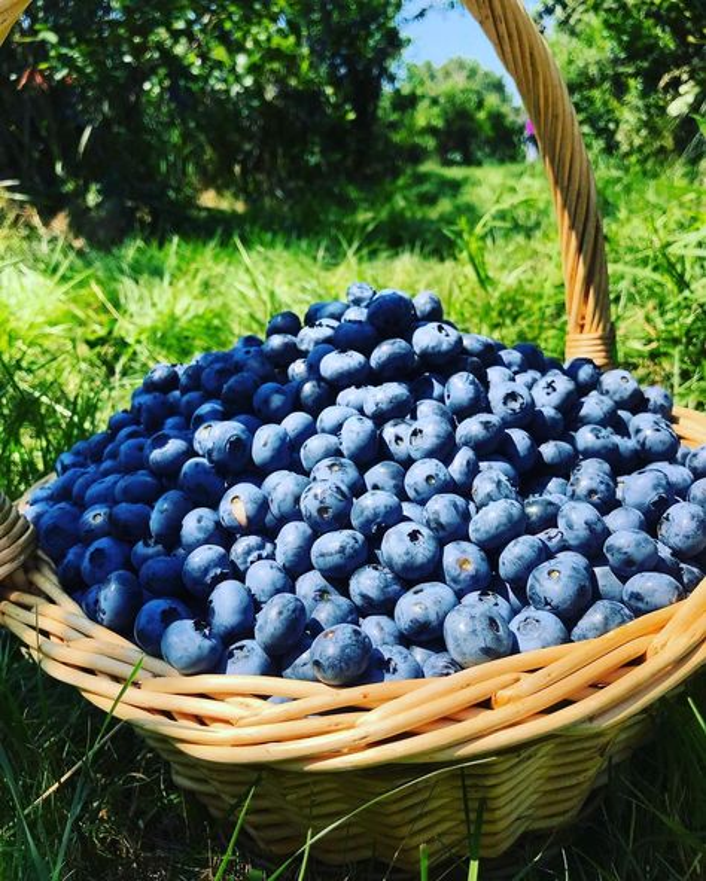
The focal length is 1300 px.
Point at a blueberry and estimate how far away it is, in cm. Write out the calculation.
Location: (423, 610)
Edges: (402, 634), (447, 587)
Apparent span = √((447 - 402)² + (634 - 587)²) = 65 px
True span ≈ 1.5 cm
Depth = focal length × true span / apparent span = 1300 × 1.5 / 65 = 30.0 cm
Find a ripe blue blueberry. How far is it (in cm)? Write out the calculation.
Location: (477, 634)
Edges: (444, 628), (511, 642)
Apparent span = √((511 - 444)² + (642 - 628)²) = 68 px
True span ≈ 1.6 cm
Depth = focal length × true span / apparent span = 1300 × 1.6 / 68 = 30.6 cm
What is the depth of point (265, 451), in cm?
35.4
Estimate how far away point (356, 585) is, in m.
0.317
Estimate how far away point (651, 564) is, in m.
0.324
